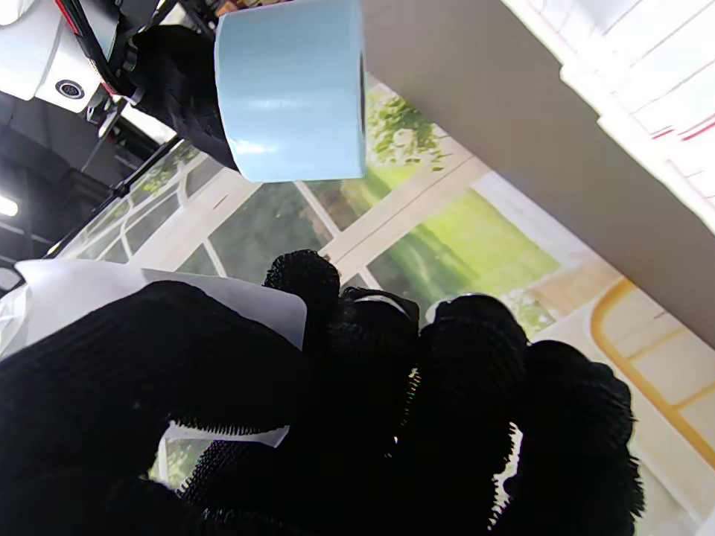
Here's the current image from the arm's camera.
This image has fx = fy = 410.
> Checking: how far is point 386,25 from my camera right now?
The camera is separated from point 386,25 by 50.6 centimeters.
> Give me the depth of point 462,132.
The distance between the lens and point 462,132 is 57.3 centimeters.
> How far are point 640,217 and point 386,25 from each other?
Straight-line distance, point 640,217 to point 386,25: 35.1 centimeters.
